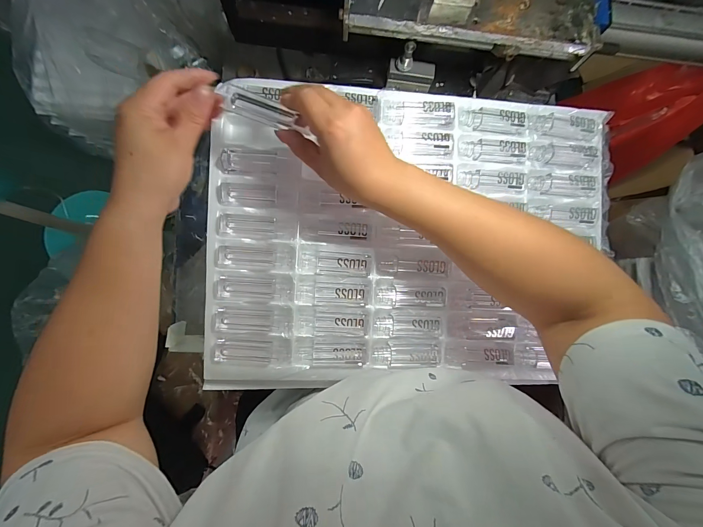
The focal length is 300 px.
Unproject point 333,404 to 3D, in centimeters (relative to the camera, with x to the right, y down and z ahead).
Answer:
(-1.4, 11.0, 23.8)

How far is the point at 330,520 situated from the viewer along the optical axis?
17.2 centimetres

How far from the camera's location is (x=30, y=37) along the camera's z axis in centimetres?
73.3

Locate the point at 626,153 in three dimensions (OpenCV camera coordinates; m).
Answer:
(0.544, -0.218, 0.602)

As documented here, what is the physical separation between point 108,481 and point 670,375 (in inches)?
14.32

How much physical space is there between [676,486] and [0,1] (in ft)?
5.252

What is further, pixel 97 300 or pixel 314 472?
pixel 97 300

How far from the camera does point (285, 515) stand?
6.77 inches

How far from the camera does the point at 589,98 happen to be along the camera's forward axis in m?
0.595

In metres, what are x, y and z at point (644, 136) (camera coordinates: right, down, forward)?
(0.546, -0.237, 0.566)

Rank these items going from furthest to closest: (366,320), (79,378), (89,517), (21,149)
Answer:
(21,149)
(366,320)
(79,378)
(89,517)

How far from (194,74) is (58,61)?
0.776 metres

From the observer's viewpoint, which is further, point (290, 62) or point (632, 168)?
point (632, 168)

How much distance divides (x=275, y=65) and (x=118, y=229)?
41.8 cm

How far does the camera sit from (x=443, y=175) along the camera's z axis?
33.9 cm

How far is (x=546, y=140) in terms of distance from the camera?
365 millimetres

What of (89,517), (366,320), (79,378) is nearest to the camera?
(89,517)

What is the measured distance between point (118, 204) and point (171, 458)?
68.7cm

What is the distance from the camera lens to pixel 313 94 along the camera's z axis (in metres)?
0.235

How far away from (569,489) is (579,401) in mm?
70

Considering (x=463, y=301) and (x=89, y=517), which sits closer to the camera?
(x=89, y=517)

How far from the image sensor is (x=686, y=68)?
46.4 cm

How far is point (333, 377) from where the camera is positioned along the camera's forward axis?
0.341 metres
